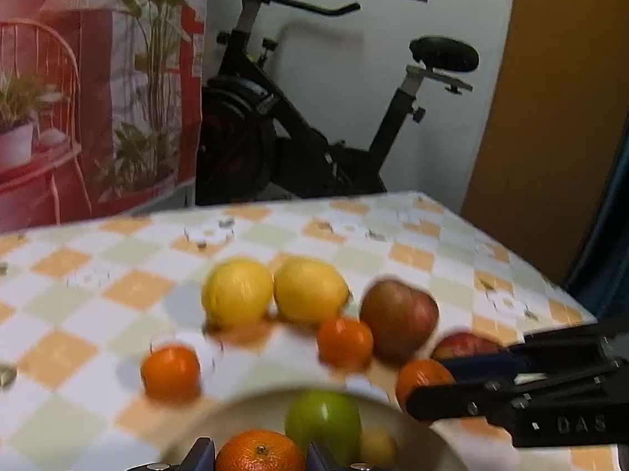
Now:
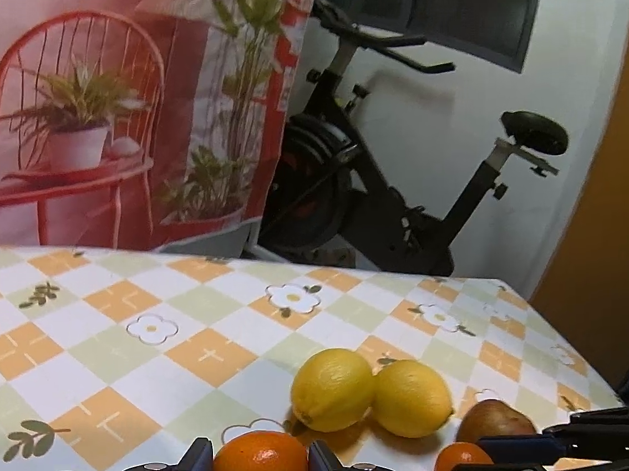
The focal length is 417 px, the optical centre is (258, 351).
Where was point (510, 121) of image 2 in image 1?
[417, 48]
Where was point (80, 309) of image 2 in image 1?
[27, 277]
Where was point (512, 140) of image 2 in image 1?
[422, 65]
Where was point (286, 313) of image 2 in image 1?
[202, 246]
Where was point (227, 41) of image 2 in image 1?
[132, 22]
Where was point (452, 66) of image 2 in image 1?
[358, 5]
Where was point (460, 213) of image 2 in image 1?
[383, 141]
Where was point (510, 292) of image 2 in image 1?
[427, 200]
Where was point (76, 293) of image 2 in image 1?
[23, 266]
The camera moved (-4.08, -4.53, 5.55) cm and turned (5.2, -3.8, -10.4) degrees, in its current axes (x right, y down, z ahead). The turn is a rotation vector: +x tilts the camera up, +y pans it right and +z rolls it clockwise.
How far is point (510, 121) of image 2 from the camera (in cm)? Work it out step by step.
Same point in image 1: (417, 48)
Lens distortion: too large to triangulate
Depth ~ 81.3 cm
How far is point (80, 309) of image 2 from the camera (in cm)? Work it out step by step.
Same point in image 1: (27, 277)
Lens distortion: too large to triangulate
Depth ~ 35.4 cm
